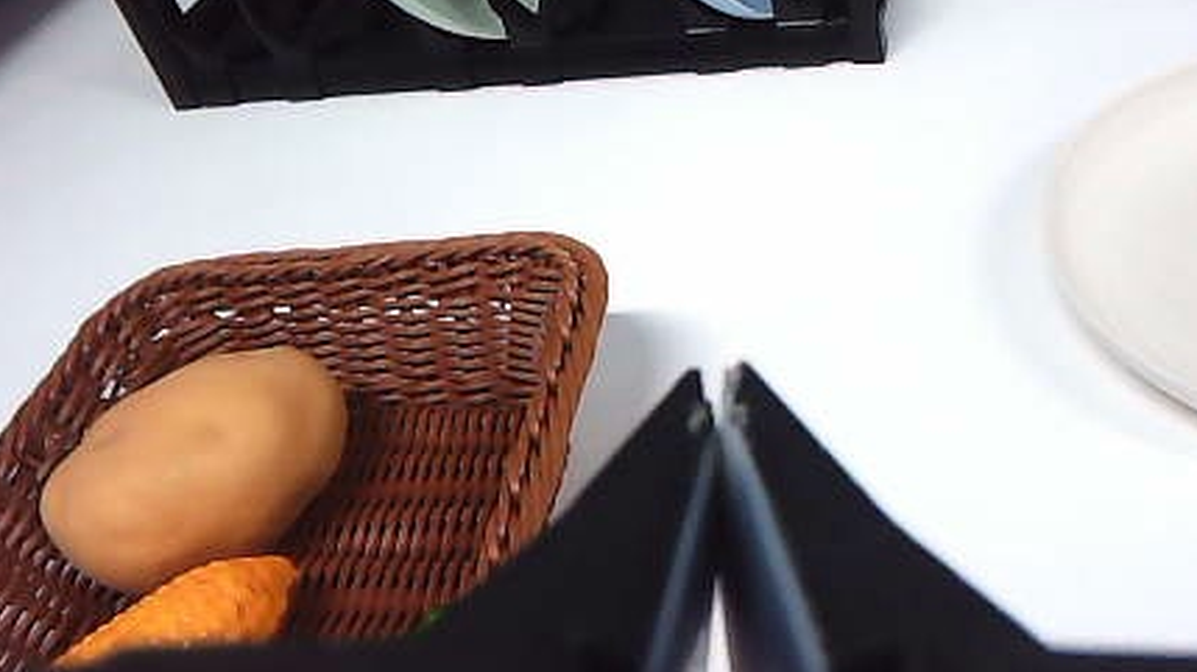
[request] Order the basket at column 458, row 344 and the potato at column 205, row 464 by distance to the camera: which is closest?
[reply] The potato is in front.
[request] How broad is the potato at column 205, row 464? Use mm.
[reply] It's about 60 millimetres across.
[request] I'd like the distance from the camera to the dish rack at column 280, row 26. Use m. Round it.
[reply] Maybe 0.70 metres.
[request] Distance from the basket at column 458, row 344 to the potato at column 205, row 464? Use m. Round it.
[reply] It comes to 0.10 metres.
